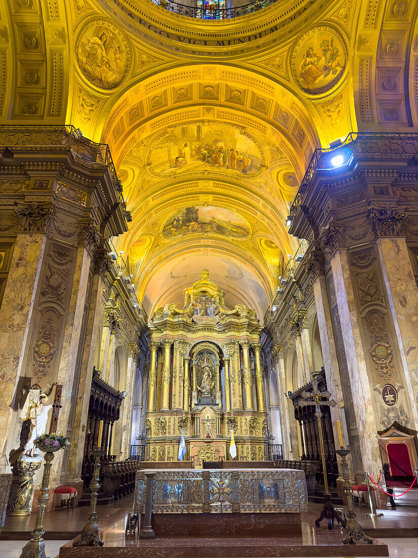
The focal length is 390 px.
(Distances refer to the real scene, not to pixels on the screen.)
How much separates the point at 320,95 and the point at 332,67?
0.90 metres

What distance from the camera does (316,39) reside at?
13.1m

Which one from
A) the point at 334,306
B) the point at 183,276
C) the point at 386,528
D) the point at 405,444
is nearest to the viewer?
the point at 386,528

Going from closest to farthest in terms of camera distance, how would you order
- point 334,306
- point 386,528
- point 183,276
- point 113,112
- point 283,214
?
point 386,528 → point 334,306 → point 113,112 → point 283,214 → point 183,276

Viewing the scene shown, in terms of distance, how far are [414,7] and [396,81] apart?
6.50ft

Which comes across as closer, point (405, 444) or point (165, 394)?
point (405, 444)

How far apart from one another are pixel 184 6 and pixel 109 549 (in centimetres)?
1632

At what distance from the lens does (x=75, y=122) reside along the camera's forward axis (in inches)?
491

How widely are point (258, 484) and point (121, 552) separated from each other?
2.32 metres

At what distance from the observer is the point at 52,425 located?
8414mm

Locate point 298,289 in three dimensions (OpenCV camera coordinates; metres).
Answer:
(3.66, 0.45, 16.20)

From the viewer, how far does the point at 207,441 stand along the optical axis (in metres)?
19.6

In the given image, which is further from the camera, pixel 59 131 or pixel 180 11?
pixel 180 11

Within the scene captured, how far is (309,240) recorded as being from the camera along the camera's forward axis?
13648 mm

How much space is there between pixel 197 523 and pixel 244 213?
1617 centimetres

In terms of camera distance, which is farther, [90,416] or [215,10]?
[215,10]

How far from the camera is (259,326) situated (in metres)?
23.1

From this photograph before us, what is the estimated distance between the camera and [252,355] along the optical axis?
23.3 m

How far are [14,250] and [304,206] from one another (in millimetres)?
8585

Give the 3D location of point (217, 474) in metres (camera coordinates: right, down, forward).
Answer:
(0.13, 3.14, 6.34)

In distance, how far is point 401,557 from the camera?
4.74 m

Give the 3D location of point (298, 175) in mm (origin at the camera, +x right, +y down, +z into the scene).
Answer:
(3437, -3973, 15195)

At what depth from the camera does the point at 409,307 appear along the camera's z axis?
9.52 meters
